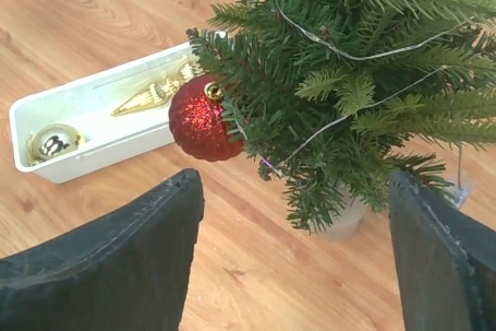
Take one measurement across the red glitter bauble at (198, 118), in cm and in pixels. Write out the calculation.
True span ≈ 5.2 cm
Opposite edges: (184, 84), (216, 159)
Span in pixels = √((216 − 184)² + (159 − 84)²) = 82 px
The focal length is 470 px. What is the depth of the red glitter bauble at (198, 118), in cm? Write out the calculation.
Depth = focal length × true span ÷ span in pixels = 470 × 5.2 ÷ 82 = 29.8 cm
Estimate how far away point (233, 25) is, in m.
0.285
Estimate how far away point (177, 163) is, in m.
0.571
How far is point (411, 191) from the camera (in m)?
0.119
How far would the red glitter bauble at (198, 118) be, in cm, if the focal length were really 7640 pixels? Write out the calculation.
Depth = focal length × true span ÷ span in pixels = 7640 × 5.2 ÷ 82 = 484.5 cm
